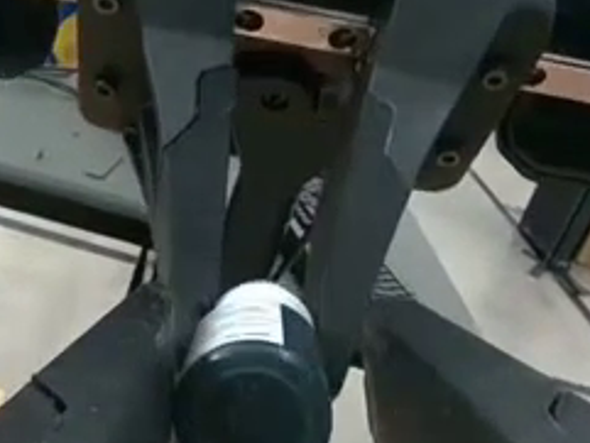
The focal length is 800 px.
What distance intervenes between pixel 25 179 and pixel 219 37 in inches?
29.82

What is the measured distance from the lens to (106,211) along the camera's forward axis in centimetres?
85.1

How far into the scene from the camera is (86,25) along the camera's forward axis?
149 mm

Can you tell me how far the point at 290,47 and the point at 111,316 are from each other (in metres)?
0.10

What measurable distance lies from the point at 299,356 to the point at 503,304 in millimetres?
3512

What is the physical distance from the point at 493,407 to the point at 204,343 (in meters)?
0.04

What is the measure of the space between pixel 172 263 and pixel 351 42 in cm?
7.0

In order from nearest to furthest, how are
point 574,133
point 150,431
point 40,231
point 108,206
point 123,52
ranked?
point 150,431, point 123,52, point 574,133, point 108,206, point 40,231

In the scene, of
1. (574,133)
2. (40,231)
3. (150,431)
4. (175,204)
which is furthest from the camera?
(40,231)

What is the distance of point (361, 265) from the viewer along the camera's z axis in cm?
12.8

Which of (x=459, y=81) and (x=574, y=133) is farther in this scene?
(x=574, y=133)

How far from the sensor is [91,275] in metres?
2.62

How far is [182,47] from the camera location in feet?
0.44

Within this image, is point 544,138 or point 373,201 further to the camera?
point 544,138

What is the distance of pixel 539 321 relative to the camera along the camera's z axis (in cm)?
344.9

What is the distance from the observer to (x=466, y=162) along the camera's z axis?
0.17 meters

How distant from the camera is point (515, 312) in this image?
3.44m

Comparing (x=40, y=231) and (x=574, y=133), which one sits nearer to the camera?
(x=574, y=133)

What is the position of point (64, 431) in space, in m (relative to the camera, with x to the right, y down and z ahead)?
(-0.019, 0.017, 0.064)

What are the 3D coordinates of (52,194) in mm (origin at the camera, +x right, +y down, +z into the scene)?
(-266, -29, 843)

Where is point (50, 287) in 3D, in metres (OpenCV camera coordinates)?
(-0.783, 0.210, 2.468)

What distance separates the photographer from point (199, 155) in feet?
0.42

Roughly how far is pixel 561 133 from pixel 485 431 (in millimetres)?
134
